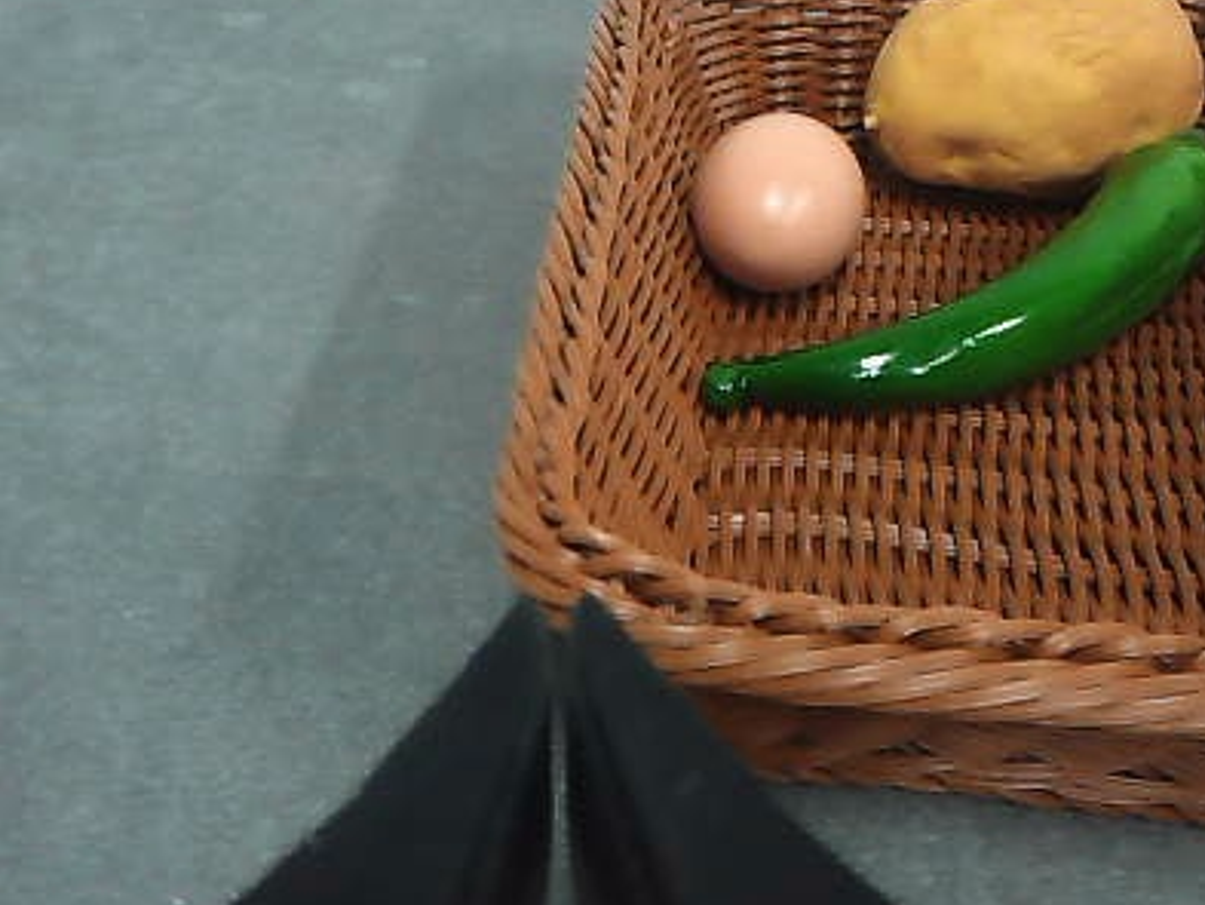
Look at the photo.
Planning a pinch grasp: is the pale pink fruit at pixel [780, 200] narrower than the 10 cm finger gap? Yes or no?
Yes.
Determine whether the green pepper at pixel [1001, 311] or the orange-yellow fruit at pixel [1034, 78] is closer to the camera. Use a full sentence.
When the green pepper at pixel [1001, 311] and the orange-yellow fruit at pixel [1034, 78] are compared by distance to the camera, the closer is the green pepper.
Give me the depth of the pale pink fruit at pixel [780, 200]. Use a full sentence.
Along the camera's viewing axis, the pale pink fruit at pixel [780, 200] is 33.6 cm out.
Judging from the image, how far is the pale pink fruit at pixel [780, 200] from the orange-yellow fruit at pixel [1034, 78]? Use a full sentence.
The orange-yellow fruit at pixel [1034, 78] lies at a distance from the pale pink fruit at pixel [780, 200] of about 8.4 cm.
